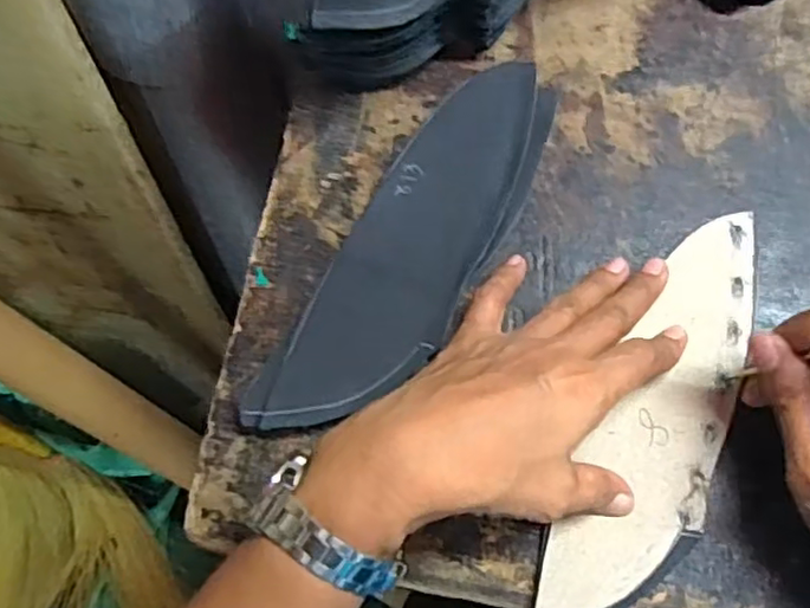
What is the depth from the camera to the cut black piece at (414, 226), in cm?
36.9
